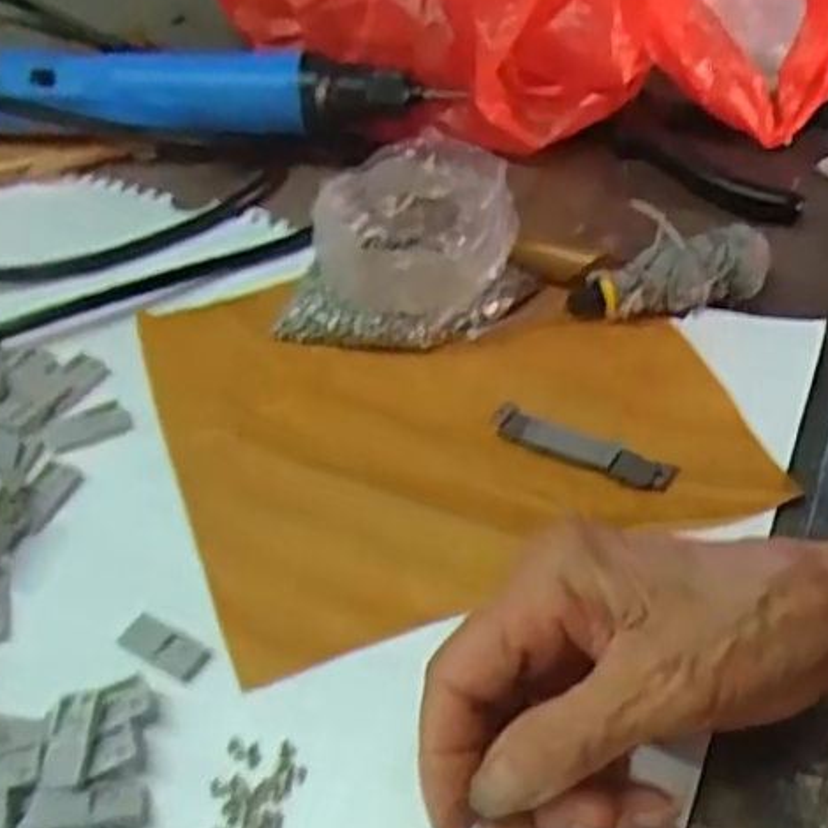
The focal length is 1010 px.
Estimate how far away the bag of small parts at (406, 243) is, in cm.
38.9
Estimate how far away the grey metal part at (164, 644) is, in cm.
31.4
